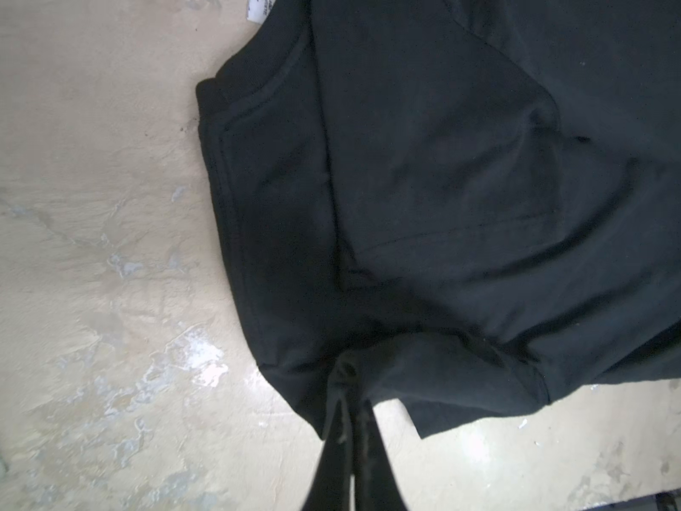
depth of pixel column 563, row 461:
9.7 in
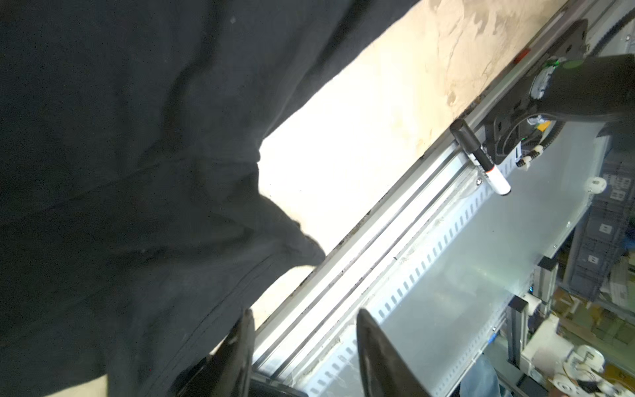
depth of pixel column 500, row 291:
17.5 in
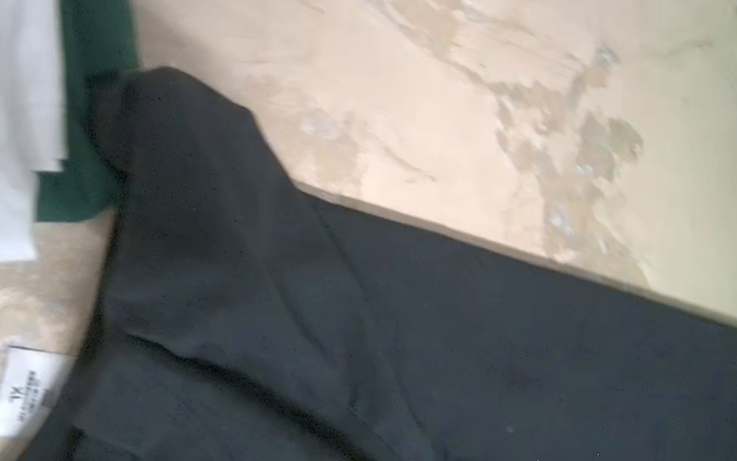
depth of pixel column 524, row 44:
11.5 in
